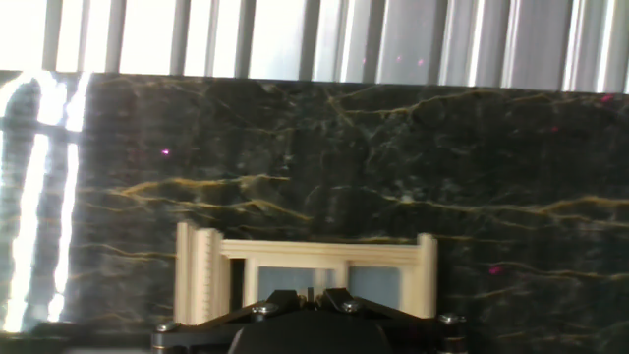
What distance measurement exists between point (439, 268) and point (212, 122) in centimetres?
16.8

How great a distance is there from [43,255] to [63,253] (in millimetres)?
12

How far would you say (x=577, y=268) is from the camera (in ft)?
0.908

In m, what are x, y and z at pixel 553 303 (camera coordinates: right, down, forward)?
(0.147, 0.081, 0.277)

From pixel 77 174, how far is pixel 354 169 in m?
0.172

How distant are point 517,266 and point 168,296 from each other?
218 mm

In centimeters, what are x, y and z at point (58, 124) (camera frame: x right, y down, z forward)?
(-16.0, -3.0, 27.5)

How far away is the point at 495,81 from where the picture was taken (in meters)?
0.276

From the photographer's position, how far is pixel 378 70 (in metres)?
0.276

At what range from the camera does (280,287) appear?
273mm

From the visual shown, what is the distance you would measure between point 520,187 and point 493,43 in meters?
0.090

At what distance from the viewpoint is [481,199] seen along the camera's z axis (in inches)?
10.86

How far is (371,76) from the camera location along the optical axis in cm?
27.6

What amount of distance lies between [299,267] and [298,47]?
0.136 m

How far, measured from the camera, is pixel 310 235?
0.277 meters

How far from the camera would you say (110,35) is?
276 millimetres

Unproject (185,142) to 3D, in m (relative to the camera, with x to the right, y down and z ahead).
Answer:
(-0.082, -0.019, 0.275)

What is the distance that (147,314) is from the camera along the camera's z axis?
0.278m
